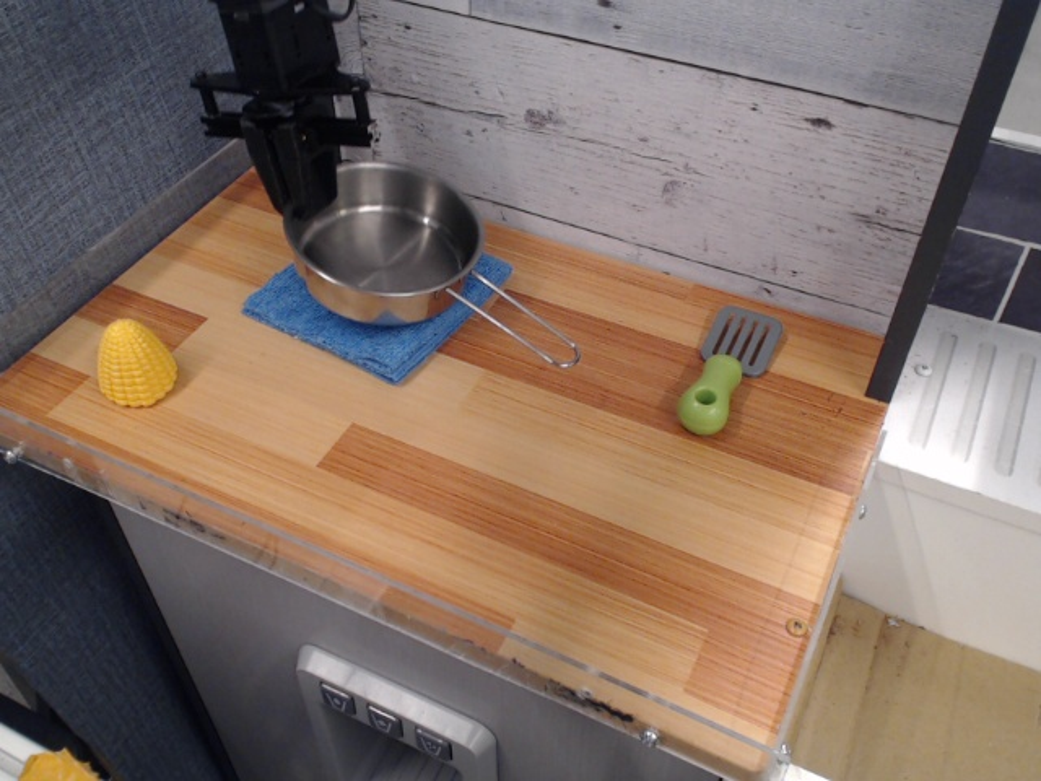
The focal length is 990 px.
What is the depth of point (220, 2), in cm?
43.1
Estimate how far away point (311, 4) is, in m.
0.461
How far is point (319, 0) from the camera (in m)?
0.466
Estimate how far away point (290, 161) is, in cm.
47.4
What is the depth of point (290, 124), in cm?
46.2
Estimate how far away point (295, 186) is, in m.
0.501
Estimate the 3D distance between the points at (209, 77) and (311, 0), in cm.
6.9
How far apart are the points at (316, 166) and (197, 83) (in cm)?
7.4
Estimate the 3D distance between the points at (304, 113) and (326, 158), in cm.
3.2
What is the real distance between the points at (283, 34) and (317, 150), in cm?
5.3
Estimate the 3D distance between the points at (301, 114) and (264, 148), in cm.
2.7
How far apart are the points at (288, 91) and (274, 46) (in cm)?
2.1
